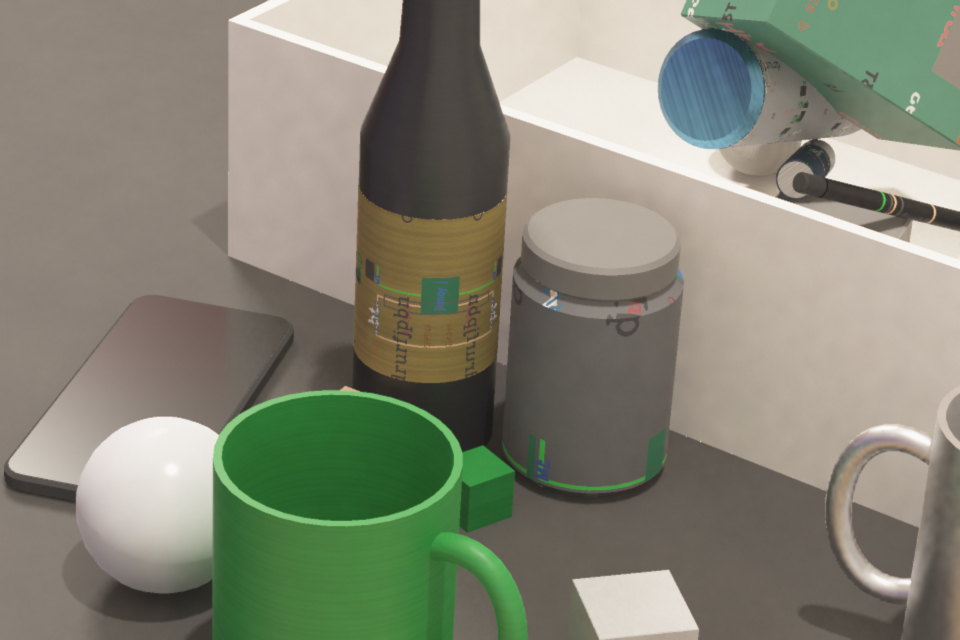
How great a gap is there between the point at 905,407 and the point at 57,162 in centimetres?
47.6

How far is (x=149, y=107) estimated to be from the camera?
4.552 feet

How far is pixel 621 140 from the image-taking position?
1.374m

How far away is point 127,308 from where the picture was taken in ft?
3.902

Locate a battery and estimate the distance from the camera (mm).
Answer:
(806, 161), 1194 mm

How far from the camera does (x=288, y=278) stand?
48.65 inches

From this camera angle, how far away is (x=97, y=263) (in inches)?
48.82

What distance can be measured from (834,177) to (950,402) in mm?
407

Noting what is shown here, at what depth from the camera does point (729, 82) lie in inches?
45.69

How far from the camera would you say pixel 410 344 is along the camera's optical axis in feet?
3.532

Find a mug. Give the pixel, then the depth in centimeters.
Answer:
[936,527], 95.0 centimeters

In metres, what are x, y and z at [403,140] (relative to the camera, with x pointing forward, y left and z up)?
(1.037, 0.030, 0.070)

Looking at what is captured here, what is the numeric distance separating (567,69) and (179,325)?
352 millimetres

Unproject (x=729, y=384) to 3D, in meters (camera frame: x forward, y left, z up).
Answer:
(1.111, -0.104, -0.027)

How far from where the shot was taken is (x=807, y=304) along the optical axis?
107.2 centimetres

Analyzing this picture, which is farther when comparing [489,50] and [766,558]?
[489,50]

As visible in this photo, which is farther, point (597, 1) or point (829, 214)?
point (597, 1)

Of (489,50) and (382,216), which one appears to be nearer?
(382,216)

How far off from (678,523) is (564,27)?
436 mm
